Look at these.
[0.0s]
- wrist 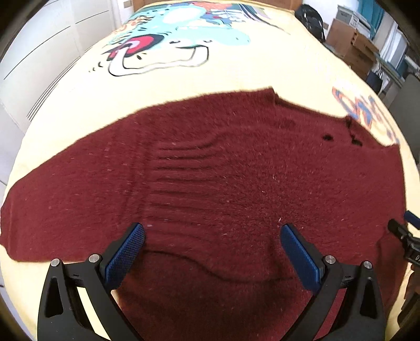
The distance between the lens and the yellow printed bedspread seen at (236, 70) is 0.26 m.
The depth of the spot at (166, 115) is 0.18 m.
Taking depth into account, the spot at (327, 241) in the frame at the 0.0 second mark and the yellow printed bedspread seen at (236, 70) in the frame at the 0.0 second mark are 0.31 m apart.
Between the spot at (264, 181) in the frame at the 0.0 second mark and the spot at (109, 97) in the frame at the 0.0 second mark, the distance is 0.29 m.
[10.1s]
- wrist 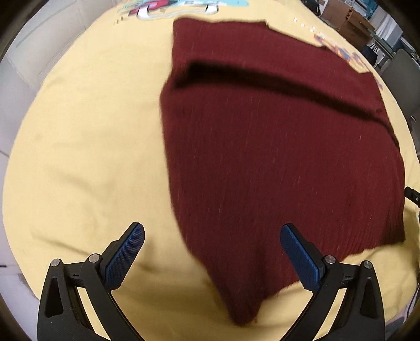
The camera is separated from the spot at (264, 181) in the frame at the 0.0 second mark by 0.15 m.
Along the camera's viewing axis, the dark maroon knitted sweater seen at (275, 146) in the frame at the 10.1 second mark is 0.15 m out.
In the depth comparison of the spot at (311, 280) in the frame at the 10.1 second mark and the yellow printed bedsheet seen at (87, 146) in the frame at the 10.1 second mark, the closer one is the spot at (311, 280) in the frame at the 10.1 second mark.
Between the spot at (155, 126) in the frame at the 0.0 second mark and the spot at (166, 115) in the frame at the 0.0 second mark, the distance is 0.02 m.
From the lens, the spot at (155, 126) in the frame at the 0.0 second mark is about 0.17 m away.
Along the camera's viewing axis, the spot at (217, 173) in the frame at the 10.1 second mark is 0.14 m out.
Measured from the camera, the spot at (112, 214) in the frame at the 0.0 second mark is 0.13 m away.
